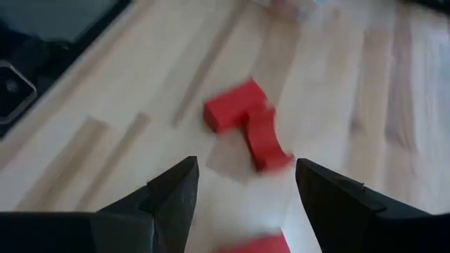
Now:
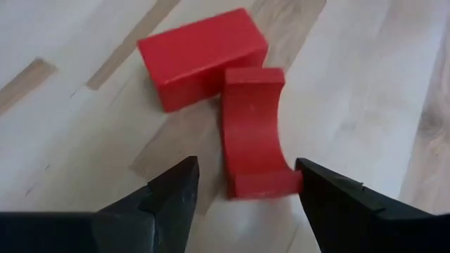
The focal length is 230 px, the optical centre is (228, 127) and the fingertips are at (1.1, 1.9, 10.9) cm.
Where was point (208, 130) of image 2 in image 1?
[240, 143]
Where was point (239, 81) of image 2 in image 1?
[253, 114]
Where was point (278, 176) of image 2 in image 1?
[283, 158]
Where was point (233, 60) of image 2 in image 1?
[250, 105]
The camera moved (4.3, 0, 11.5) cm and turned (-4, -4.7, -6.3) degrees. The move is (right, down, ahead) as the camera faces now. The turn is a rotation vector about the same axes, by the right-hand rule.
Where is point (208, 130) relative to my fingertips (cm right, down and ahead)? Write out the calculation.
Same point in image 1: (240, 143)
Lens distortion: small
Without the rotation = (240, 143) rotated by (4, 4.7, 6.3) degrees = (258, 129)
Disparity in x = 258 - 208 = 50 px
Pixels from centre = 258 - 228 = 30 px
Depth = (focal length * move right - pixels from centre * move ahead) / disparity = (230 * 4.3 - 30 * 11.5) / 50 = (989 - 345) / 50 = 644 / 50 = 12.9 cm
Right of the camera = (x - centre x) * depth / focal length = (208 - 228) * 12.9 / 230 = -1.1 cm
Down from the camera = (y - centre y) * depth / focal length = (130 - 127) * 12.9 / 230 = 0.2 cm
Offset = (right, down, depth) - fingertips = (-1.1, 0.2, 12.9) - (1.1, 1.9, 10.9) = (-2.2, -1.7, 2.0) cm
Would the fingertips close on that exact spot? no
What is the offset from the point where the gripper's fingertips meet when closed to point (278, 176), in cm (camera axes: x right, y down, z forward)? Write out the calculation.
Same point in image 1: (283, 158)
Lens distortion: small
Without the rotation = (283, 158) rotated by (4, 4.7, 6.3) degrees = (300, 149)
Disparity in y = 149 - 176 = -27 px
Pixels from centre = 149 - 127 = 22 px
Depth = (focal length * move down - pixels from centre * move ahead) / disparity = (230 * 0 - 22 * 11.5) / (-27) = (0 - 253) / (-27) = -253 / (-27) = 9.4 cm
Right of the camera = (x - centre x) * depth / focal length = (278 - 228) * 9.4 / 230 = 2.0 cm
Down from the camera = (y - centre y) * depth / focal length = (176 - 127) * 9.4 / 230 = 2.0 cm
Offset = (right, down, depth) - fingertips = (2.0, 2.0, 9.4) - (1.1, 1.9, 10.9) = (0.9, 0.1, -1.5) cm
Would the fingertips close on that exact spot? yes
